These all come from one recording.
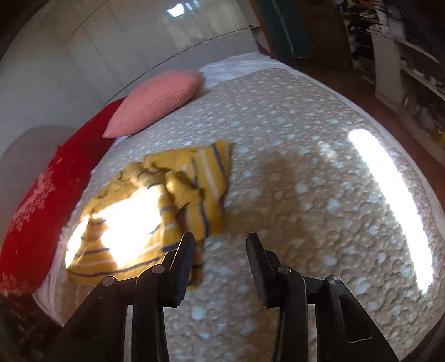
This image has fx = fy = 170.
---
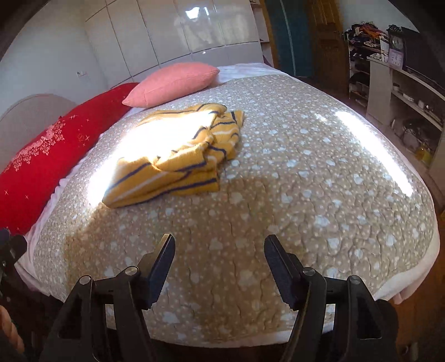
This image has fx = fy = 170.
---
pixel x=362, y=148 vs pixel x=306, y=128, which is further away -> pixel x=306, y=128
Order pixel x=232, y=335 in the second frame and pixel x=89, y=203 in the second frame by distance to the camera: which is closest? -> pixel x=232, y=335 in the second frame
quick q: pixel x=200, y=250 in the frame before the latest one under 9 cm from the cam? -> no
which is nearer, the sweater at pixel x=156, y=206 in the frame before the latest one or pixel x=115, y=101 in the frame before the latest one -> sweater at pixel x=156, y=206 in the frame before the latest one
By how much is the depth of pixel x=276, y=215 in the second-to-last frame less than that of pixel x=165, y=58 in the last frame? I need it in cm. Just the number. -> 137.9
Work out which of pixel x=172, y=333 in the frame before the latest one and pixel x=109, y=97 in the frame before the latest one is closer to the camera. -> pixel x=172, y=333 in the frame before the latest one
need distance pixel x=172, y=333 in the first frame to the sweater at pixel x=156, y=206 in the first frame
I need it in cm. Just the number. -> 15.8
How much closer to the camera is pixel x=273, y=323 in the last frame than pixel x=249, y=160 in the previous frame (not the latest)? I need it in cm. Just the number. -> 13.5
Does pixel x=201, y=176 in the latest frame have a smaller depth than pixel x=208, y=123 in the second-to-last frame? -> yes
